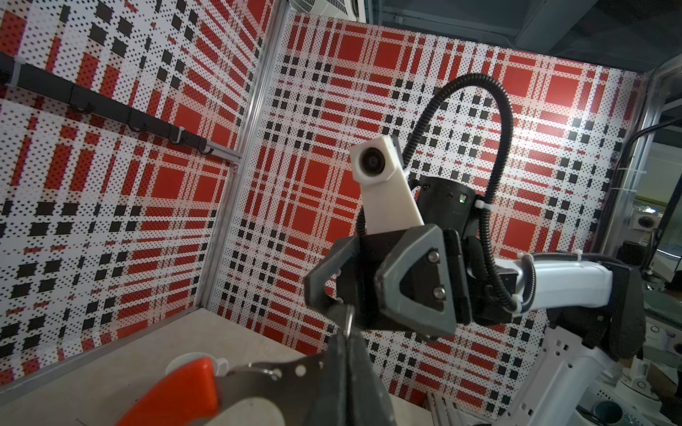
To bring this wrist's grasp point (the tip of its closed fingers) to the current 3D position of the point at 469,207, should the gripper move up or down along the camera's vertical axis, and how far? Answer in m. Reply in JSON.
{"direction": "up", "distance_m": 0.054}

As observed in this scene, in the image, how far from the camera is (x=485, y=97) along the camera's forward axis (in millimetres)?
665

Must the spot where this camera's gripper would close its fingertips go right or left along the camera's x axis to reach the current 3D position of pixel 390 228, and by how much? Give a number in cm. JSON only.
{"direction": "right", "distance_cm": 3.6}

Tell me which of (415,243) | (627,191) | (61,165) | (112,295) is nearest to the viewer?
(415,243)

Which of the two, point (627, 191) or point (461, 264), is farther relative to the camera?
point (627, 191)

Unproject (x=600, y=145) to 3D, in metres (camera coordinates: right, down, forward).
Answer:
(0.654, -0.157, 0.618)

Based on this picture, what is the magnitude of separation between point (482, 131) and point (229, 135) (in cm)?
72.6

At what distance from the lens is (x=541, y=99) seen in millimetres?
641

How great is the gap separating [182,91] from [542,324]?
40.80 inches

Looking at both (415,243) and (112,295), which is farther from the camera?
(112,295)

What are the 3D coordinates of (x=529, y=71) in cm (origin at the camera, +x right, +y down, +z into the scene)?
(49.3, -35.1, 64.7)

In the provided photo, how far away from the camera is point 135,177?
501 millimetres

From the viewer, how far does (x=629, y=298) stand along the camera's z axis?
0.314 m

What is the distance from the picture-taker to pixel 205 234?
740mm

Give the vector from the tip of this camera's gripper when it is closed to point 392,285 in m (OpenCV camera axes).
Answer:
(0.023, -0.018, 0.020)

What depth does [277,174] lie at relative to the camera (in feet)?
2.511

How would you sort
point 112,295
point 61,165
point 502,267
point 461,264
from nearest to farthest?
1. point 461,264
2. point 502,267
3. point 61,165
4. point 112,295

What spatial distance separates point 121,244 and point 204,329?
28.4cm

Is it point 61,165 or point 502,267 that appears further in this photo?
point 61,165

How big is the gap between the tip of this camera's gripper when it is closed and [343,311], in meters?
0.049

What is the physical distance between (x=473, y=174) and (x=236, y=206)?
0.730 metres

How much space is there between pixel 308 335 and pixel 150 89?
696mm

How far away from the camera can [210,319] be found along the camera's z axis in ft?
2.279

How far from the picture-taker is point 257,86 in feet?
2.479

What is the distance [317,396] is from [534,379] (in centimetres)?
46.5

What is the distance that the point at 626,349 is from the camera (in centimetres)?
31.3

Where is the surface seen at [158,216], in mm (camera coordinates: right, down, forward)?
(-455, 14, 580)
